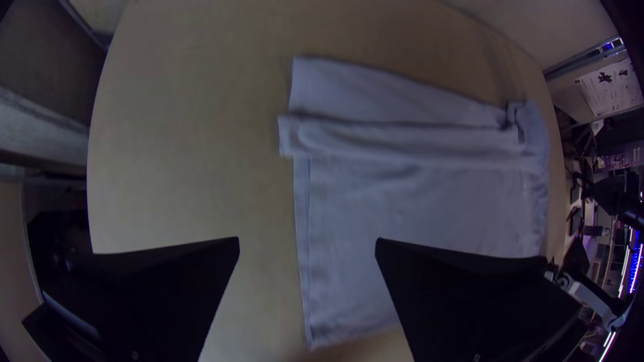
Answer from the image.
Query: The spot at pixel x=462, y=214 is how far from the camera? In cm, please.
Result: That's 30.2 centimetres.
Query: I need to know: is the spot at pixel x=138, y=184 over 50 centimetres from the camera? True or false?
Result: false
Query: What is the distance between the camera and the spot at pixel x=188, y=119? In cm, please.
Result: It's 24.6 centimetres away.
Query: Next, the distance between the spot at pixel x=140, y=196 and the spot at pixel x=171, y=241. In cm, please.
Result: Roughly 6.9 centimetres in a straight line.
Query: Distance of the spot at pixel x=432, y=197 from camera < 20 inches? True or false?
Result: true
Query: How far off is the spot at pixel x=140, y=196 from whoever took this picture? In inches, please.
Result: Around 9.1 inches.
